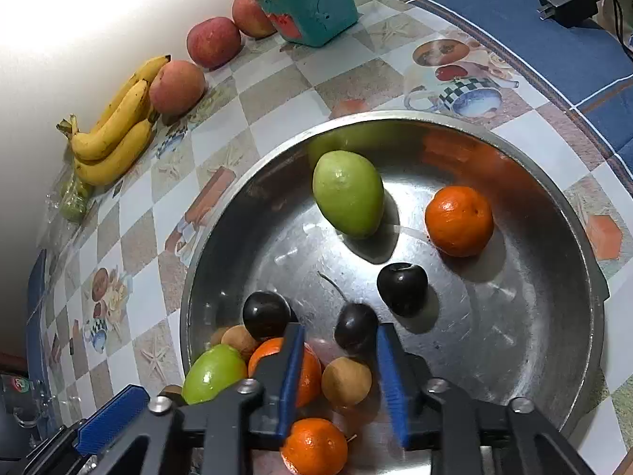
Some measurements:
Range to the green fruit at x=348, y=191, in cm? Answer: 14.9 cm or so.
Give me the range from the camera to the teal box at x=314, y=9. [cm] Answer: It's about 20.1 cm away.
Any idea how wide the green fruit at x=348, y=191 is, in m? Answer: Probably around 0.038 m.
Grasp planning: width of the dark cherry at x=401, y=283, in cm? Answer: Just about 2.5 cm.
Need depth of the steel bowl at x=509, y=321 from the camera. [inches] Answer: 5.3 in.
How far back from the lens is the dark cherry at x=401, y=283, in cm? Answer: It's 13.7 cm away.
